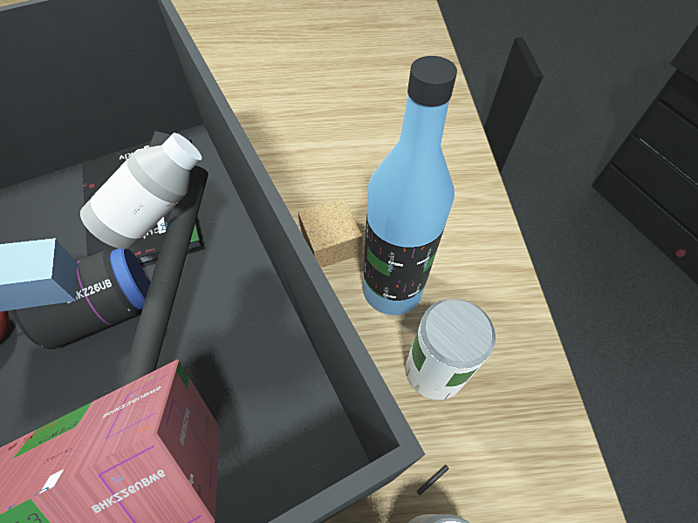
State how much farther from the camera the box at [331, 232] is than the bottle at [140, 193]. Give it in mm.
Approx. 169mm

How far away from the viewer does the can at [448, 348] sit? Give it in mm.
Approx. 356mm

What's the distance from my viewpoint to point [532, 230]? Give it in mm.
Approx. 1627mm

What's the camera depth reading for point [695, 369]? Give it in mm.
Approx. 1339mm

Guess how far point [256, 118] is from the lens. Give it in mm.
Approx. 692mm

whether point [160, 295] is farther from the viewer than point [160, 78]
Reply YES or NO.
NO

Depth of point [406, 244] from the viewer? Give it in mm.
Approx. 373mm

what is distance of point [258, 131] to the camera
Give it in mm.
Approx. 675mm

